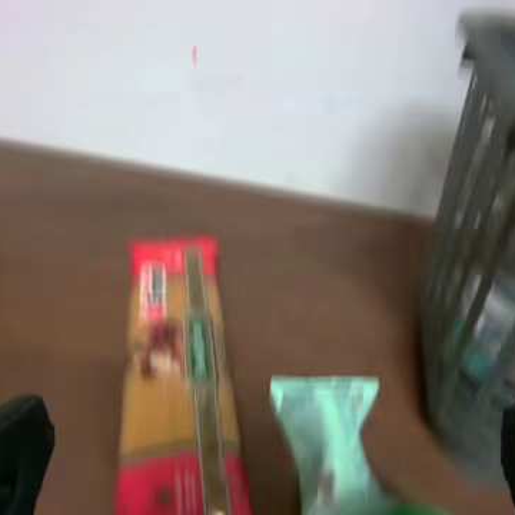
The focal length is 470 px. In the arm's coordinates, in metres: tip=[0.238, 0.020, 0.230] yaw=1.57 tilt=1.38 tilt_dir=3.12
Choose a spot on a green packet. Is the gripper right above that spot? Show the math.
Green packet: at (321, 405)
Where the gripper would land: below the image
Offset right in the image ≈ 0.059 m
Offset up in the image ≈ 0.152 m
Image right, in the arm's axes = (cos(yaw), sin(yaw)) = (cos(1.57), sin(1.57)) = (0.001, 1.000)
Image up, in the arm's axes = (-sin(yaw), cos(yaw)) = (-1.000, 0.001)
Move = offset right * image right + offset up * image up = 0.059 * (0.001, 1.000) + 0.152 * (-1.000, 0.001) = (-0.152, 0.059) m
Goal = tip + move = (0.238, 0.020) + (-0.152, 0.059) = (0.086, 0.079) m
Length of the move = sqrt((-0.152)^2 + 0.059^2) = 0.163 m
Lined up (within 0.02 m)? 0.163 >= 0.02, so no
